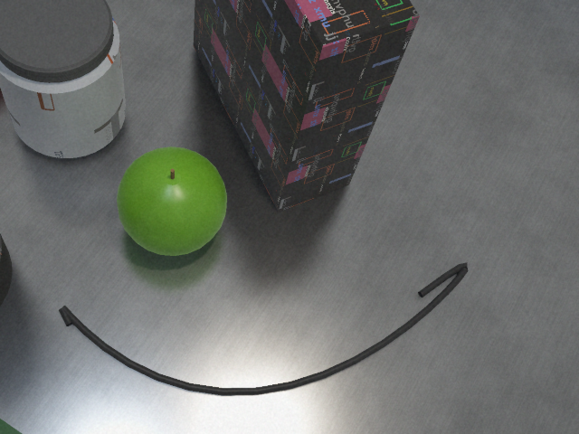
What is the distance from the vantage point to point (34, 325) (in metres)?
0.56

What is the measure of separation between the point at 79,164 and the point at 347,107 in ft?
0.71

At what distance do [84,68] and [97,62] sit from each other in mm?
10

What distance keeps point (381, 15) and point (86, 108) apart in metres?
0.22

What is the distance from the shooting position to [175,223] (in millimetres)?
538

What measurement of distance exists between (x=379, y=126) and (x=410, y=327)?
16.7 cm

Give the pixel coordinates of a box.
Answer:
(303, 82)

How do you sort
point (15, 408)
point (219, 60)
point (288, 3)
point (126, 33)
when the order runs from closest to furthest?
point (288, 3) → point (15, 408) → point (219, 60) → point (126, 33)

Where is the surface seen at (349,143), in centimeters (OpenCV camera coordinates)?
(4.1, -5.0, 56.3)

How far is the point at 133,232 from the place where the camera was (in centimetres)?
55.1

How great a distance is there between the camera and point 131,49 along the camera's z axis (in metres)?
0.66

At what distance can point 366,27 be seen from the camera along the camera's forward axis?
0.44m

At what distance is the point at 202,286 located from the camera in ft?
1.92

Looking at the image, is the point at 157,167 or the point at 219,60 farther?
the point at 219,60

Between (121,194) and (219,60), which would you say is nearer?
(121,194)

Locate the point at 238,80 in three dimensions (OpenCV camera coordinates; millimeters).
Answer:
(-36, -97, 590)

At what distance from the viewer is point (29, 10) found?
53.1cm

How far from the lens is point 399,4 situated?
17.86 inches
